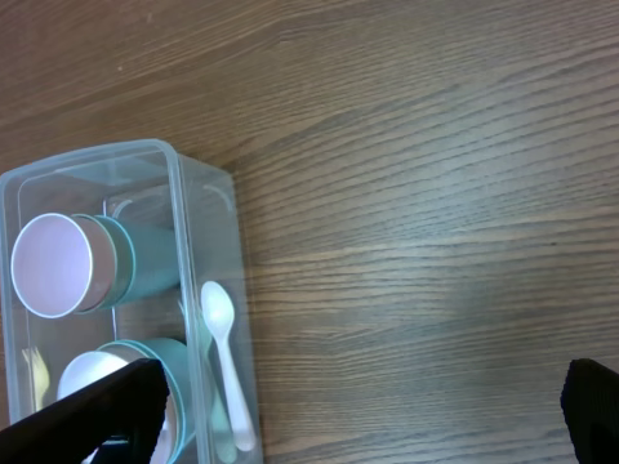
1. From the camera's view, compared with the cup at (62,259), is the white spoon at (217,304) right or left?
right
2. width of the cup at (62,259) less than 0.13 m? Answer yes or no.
Yes
